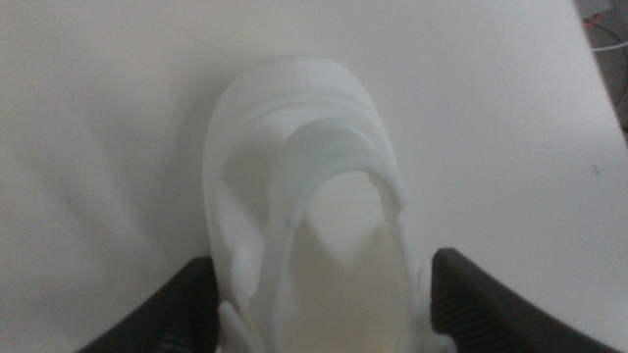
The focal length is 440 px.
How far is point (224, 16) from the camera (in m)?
0.108
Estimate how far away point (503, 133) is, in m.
0.128
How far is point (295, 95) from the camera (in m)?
0.113
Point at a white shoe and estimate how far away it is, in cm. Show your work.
Position in the image: (306, 192)
Opposite edges: (208, 219), (405, 197)
Size in the image = sqrt((405 - 208)**2 + (219 - 197)**2) = 198 px
Physical size ~ 5.5 cm
Depth = focal length * physical size / size in the image = 440 * 5.5 / 198 = 12.2 cm
